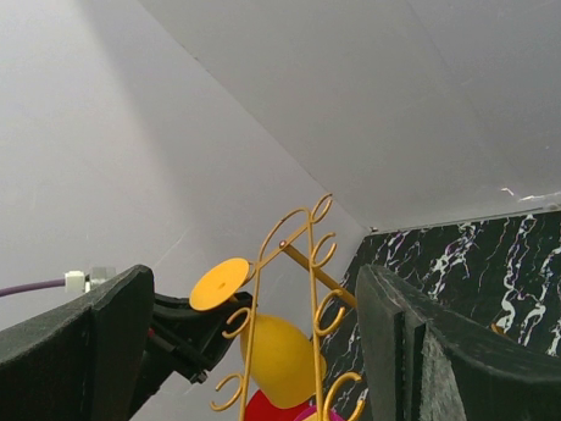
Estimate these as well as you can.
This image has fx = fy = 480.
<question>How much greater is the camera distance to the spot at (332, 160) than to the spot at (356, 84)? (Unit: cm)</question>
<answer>approximately 17.9 centimetres</answer>
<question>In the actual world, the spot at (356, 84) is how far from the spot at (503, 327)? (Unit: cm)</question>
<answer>approximately 42.7 centimetres</answer>
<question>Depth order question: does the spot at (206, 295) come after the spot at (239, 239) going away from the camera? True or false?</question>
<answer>false</answer>
